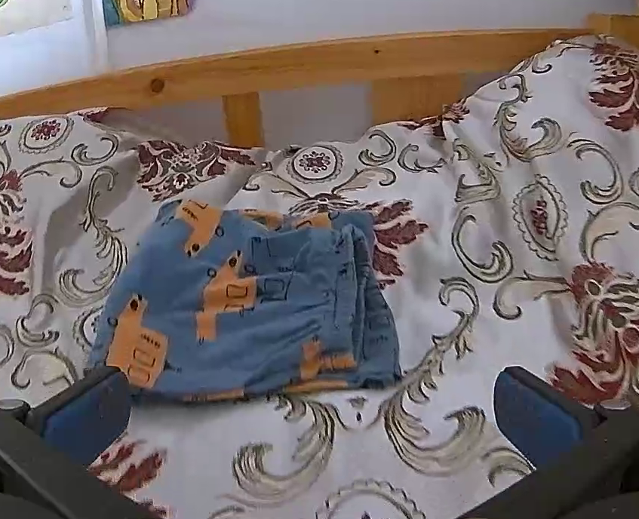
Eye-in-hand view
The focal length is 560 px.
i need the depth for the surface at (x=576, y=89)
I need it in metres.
roughly 0.499m
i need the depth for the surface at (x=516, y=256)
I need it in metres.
roughly 0.437m
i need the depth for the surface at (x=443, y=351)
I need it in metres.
roughly 0.388m
